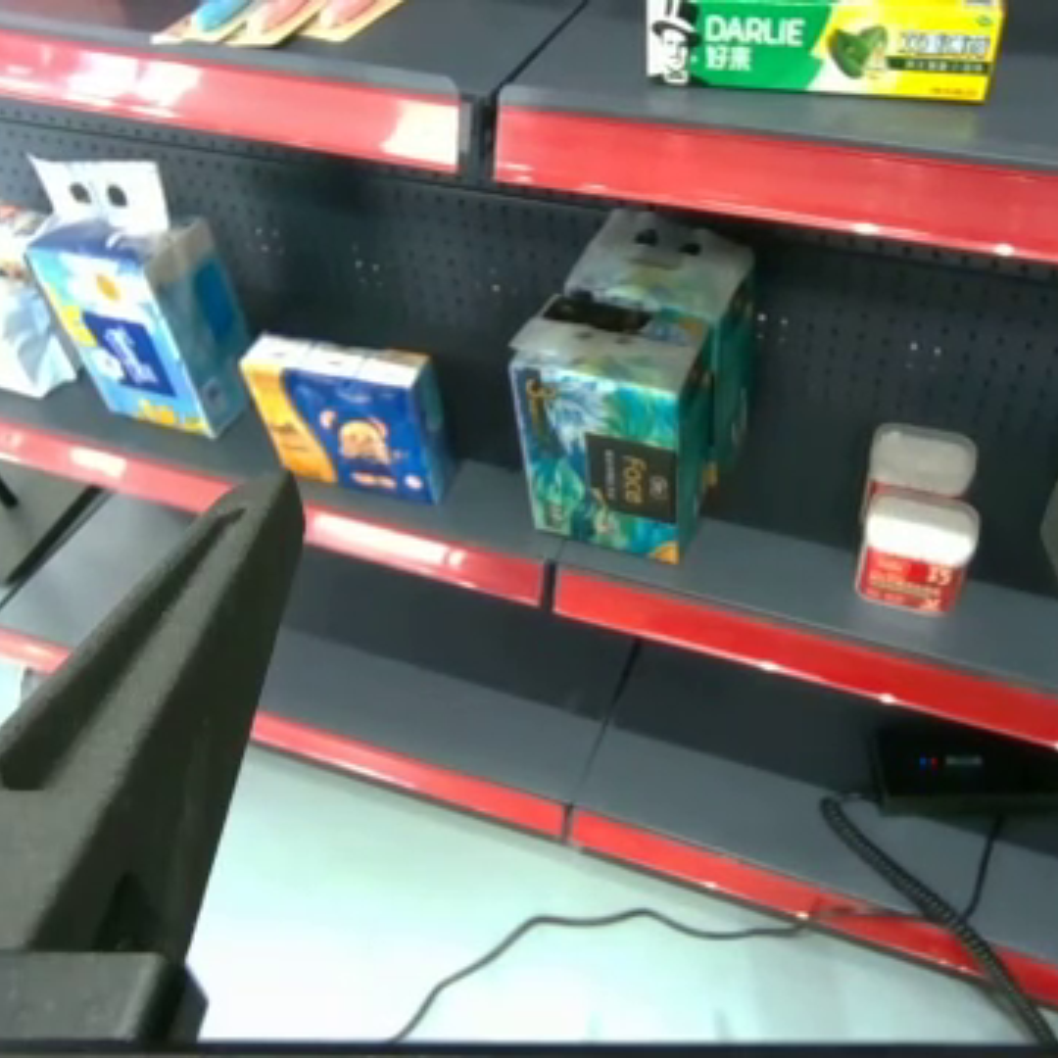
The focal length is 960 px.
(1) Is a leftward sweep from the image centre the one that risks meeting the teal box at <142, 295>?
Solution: Yes
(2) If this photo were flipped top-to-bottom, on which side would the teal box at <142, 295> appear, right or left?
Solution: Left
